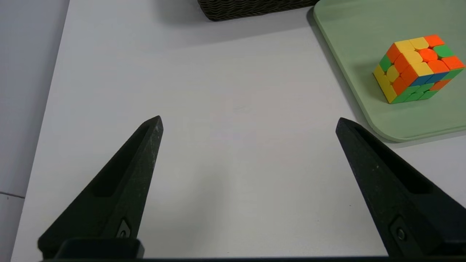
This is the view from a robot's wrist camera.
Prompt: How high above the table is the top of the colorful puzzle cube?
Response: approximately 0.058 metres

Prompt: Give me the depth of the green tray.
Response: approximately 0.361 metres

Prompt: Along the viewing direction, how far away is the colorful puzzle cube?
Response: approximately 0.259 metres

